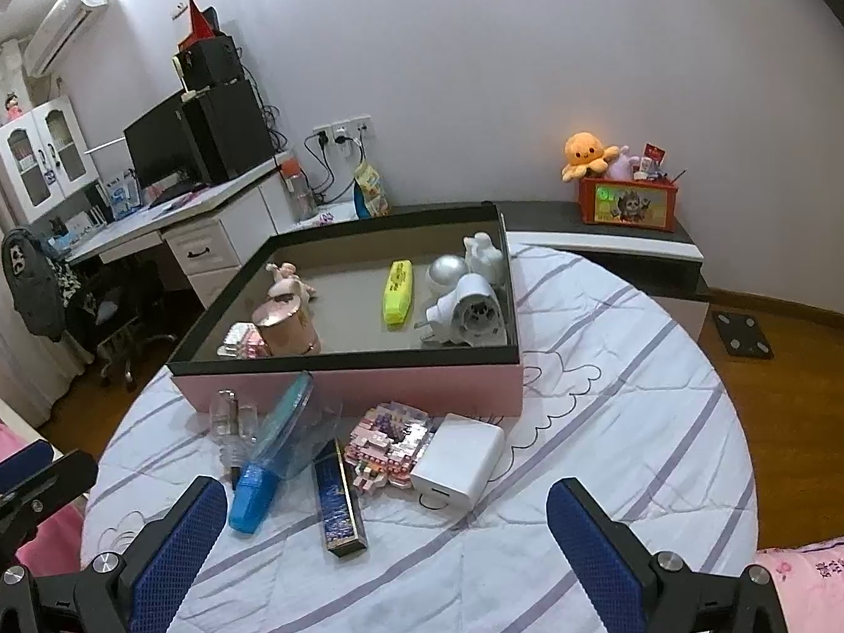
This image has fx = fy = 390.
Query: Along its longest axis, how long is the white charger block @ (457, 460)?
[A] 125 mm
[B] 58 mm
[C] 271 mm
[D] 27 mm
Result: B
Query: How far apart, point to point, are the round table @ (610, 432) and the white charger block @ (457, 460)?
[A] 54 mm
[B] 104 mm
Result: B
Query: Work out how far the pink tray @ (392, 385) is from the camera's viewpoint.
[A] 248 mm
[B] 541 mm
[C] 113 mm
[D] 52 mm
Result: A
Query: how far between the pink brick toy @ (389, 444) and the pink tray @ (392, 385)
[A] 40 mm
[B] 27 mm
Result: A
